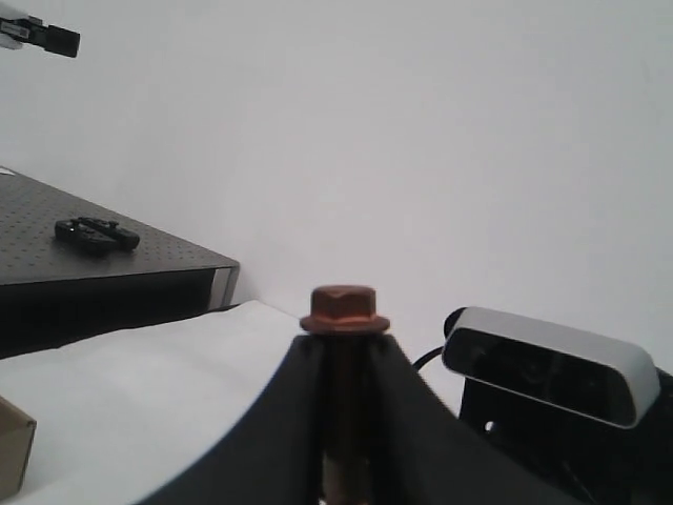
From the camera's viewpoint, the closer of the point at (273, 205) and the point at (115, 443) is the point at (115, 443).
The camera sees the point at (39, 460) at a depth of 37.2 cm.
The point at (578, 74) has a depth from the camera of 68.0 cm.
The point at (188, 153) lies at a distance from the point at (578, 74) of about 64.5 cm.
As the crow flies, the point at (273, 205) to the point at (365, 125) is 20.6 cm.
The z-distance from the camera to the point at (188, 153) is 94.8 cm.
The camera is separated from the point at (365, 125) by 80.2 cm.
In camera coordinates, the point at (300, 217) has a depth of 85.4 cm.
